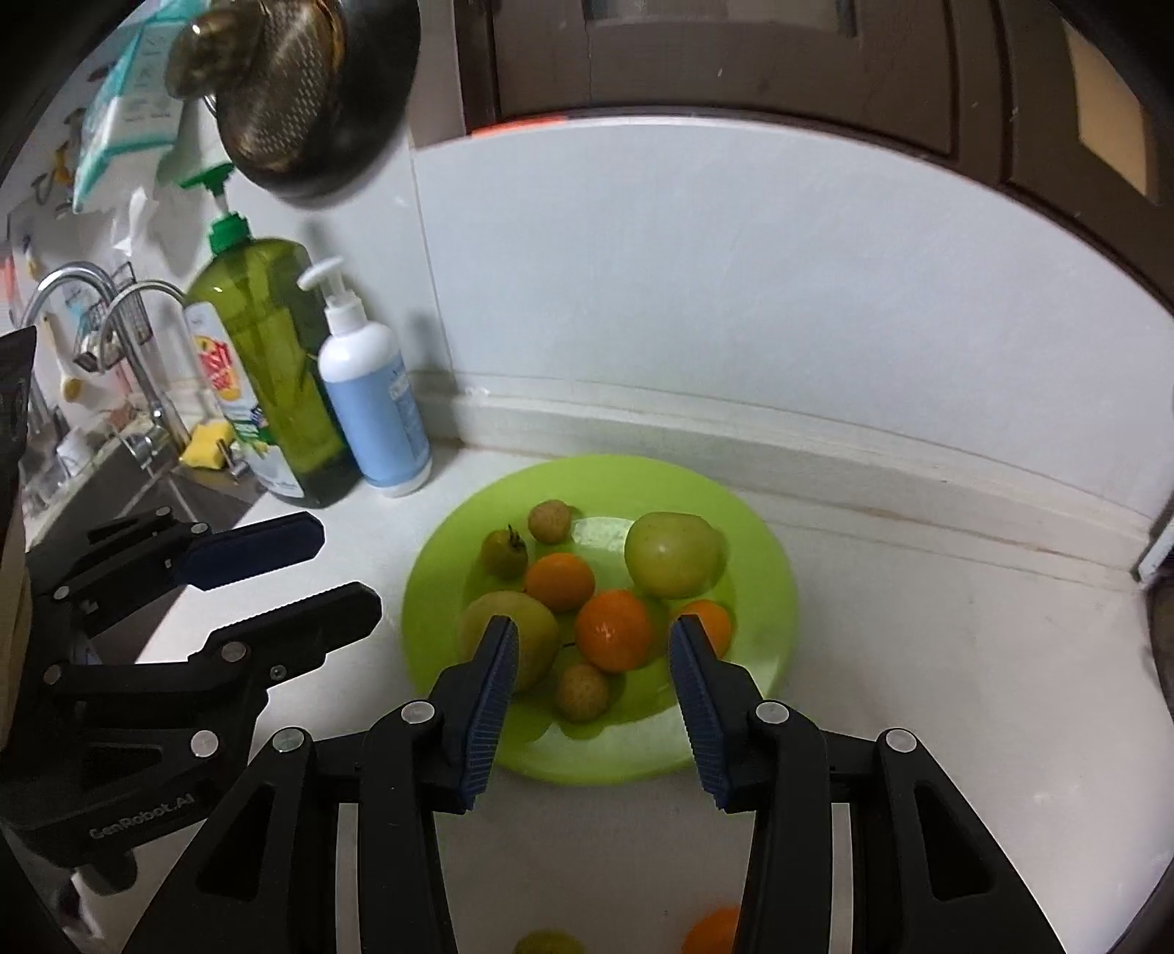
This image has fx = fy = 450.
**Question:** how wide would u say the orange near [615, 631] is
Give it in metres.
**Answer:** 0.037 m.

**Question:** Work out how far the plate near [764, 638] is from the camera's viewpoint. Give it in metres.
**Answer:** 0.214 m.

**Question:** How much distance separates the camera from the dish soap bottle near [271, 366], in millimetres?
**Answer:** 243 mm.

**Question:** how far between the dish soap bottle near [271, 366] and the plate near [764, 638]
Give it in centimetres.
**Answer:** 35.1 cm.

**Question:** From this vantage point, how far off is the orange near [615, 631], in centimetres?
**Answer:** 20.1 cm.

